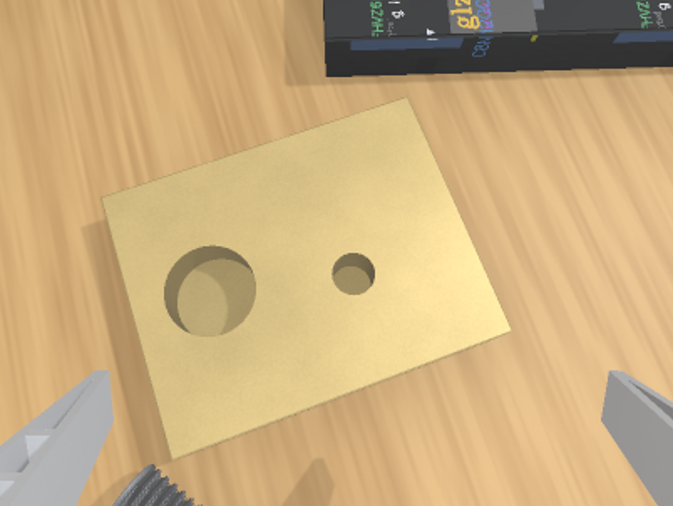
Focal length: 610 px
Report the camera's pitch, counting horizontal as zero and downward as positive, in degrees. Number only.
76

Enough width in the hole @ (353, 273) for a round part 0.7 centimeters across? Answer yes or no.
yes

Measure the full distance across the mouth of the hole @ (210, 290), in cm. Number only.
2.9

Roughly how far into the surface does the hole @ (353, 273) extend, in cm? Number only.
1.9

